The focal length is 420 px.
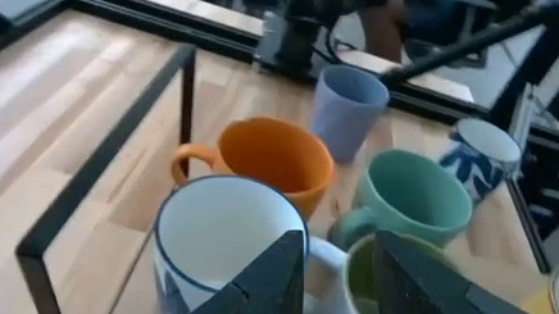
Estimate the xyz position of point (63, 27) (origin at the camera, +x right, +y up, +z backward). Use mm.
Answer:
(-320, 191, -645)

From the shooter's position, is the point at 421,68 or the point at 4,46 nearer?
the point at 4,46

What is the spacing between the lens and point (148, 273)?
0.318 meters

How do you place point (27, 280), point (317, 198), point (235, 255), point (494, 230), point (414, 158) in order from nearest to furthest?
point (27, 280)
point (235, 255)
point (317, 198)
point (414, 158)
point (494, 230)

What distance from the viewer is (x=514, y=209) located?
0.567 meters

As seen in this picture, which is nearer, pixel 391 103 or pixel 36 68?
pixel 36 68

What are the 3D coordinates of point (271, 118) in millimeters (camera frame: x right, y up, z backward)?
(-6, 31, -338)

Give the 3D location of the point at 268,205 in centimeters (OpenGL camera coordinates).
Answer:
(-0.6, -3.0, -25.5)

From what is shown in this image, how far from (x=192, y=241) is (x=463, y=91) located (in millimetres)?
750

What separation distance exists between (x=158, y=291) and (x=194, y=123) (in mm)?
332

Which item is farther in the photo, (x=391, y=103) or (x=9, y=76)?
(x=391, y=103)

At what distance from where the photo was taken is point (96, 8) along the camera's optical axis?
0.691m

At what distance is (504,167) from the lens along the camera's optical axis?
45.1 centimetres

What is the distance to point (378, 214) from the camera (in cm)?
29.3

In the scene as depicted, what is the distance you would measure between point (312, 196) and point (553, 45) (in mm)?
529

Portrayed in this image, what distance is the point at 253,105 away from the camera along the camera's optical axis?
1.994 ft

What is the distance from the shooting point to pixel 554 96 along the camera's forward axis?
9.516 feet

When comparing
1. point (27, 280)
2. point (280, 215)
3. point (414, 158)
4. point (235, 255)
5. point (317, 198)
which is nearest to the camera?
point (27, 280)

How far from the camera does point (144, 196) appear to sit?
17.00 inches

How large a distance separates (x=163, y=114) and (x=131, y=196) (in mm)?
147

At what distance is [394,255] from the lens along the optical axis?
0.086 m

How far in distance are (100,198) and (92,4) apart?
1.343 feet

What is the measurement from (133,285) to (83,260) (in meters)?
0.082
